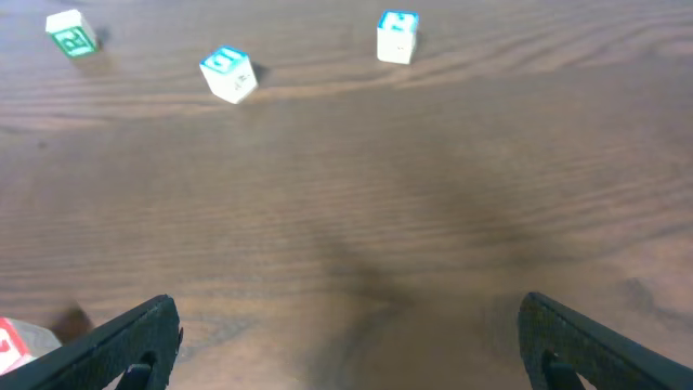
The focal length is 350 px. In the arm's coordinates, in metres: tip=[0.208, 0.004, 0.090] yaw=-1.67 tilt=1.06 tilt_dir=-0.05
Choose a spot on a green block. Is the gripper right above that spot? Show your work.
Green block: at (73, 41)
Going straight down, the gripper lands at: (362, 379)
Error right in the picture: about -0.279 m
Error up in the picture: about 0.297 m
Picture right, in the arm's axes = (cos(yaw), sin(yaw)) = (cos(-1.67), sin(-1.67)) = (-0.099, -0.995)
Picture up, in the arm's axes = (-sin(yaw), cos(yaw)) = (0.995, -0.099)
Move = error right * picture right + error up * picture up = -0.279 * (-0.099, -0.995) + 0.297 * (0.995, -0.099) = (0.323, 0.248) m
Target = tip + move = (0.208, 0.004) + (0.323, 0.248) = (0.531, 0.252) m
Length of the move = sqrt(0.323^2 + 0.248^2) = 0.407 m
Lined up (within 0.02 m)? 0.407 >= 0.02, so no
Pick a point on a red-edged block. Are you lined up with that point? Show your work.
Red-edged block: at (27, 340)
Going straight down, the gripper lands at: (362, 379)
Error right in the picture: about -0.167 m
Error up in the picture: about 0.015 m
Picture right, in the arm's axes = (cos(yaw), sin(yaw)) = (cos(-1.67), sin(-1.67)) = (-0.099, -0.995)
Picture up, in the arm's axes = (-sin(yaw), cos(yaw)) = (0.995, -0.099)
Move = error right * picture right + error up * picture up = -0.167 * (-0.099, -0.995) + 0.015 * (0.995, -0.099) = (0.031, 0.165) m
Target = tip + move = (0.208, 0.004) + (0.031, 0.165) = (0.239, 0.169) m
Length of the move = sqrt(0.031^2 + 0.165^2) = 0.168 m
Lined up (within 0.02 m)? 0.168 >= 0.02, so no
